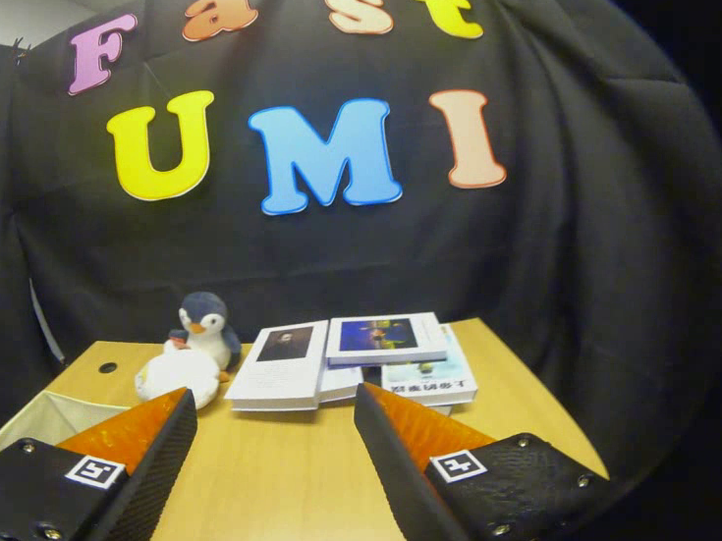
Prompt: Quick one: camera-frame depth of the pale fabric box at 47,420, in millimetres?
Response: Roughly 267 millimetres.

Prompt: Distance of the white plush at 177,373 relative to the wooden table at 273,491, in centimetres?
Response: About 30.4 centimetres apart.

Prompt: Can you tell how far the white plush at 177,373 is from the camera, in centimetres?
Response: The camera is 49.3 centimetres from the white plush at 177,373.

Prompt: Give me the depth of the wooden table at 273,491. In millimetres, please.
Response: Its depth is about 359 millimetres.

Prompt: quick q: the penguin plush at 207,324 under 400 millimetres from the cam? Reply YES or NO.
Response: NO

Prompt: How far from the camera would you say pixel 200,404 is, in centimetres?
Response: Depth: 49.3 centimetres.

